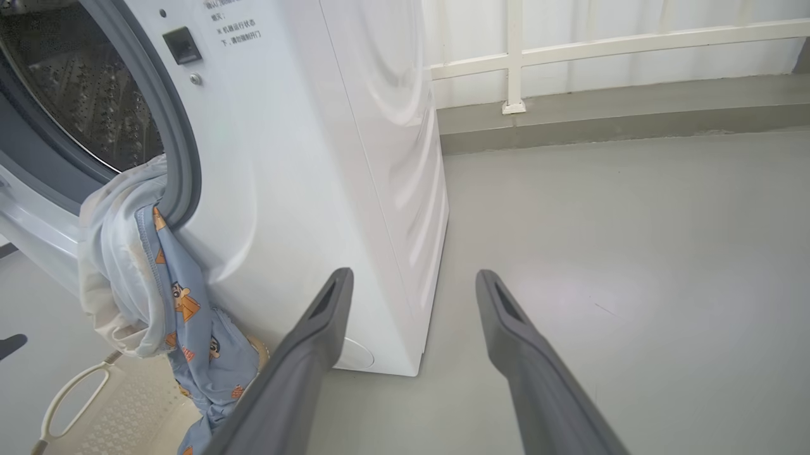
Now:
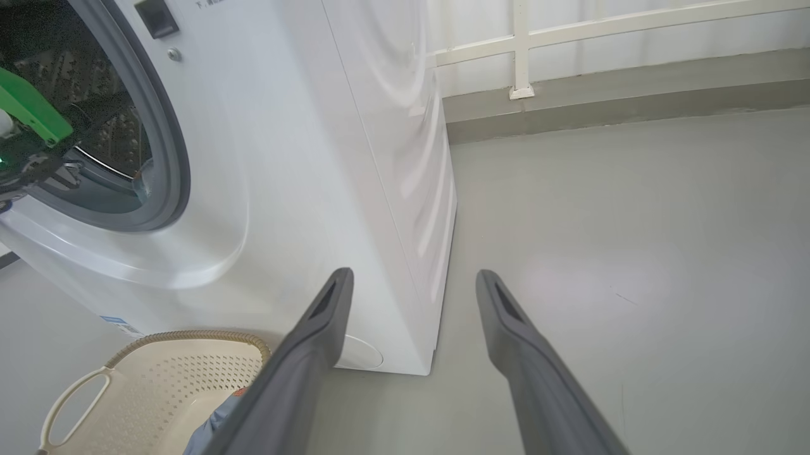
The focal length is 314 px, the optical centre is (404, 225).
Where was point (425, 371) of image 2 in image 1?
[414, 373]
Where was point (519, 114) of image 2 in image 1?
[510, 129]
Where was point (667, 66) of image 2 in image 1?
[654, 87]
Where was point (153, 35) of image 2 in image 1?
[177, 61]
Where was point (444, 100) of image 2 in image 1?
[439, 111]
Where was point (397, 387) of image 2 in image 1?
[387, 388]
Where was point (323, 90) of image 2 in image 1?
[328, 115]
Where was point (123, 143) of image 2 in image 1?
[127, 146]
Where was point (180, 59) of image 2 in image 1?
[200, 83]
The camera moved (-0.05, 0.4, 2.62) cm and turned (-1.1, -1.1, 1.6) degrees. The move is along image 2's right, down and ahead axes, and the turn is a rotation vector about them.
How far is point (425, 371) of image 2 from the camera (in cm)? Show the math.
Match in image 1: (414, 373)
Lens distortion: small
Without the rotation = (414, 373) rotated by (1.1, 1.1, -1.6) degrees = (424, 365)
Disparity in y = 365 - 371 = -6 px, too small to triangulate
Depth ≈ 39.6 cm
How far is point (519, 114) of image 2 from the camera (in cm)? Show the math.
Match in image 1: (510, 129)
Lens distortion: small
Without the rotation = (510, 129) rotated by (1.1, 1.1, -1.6) degrees = (515, 119)
Disparity in y = 119 - 114 = 5 px, too small to triangulate
Depth ≈ 87.7 cm
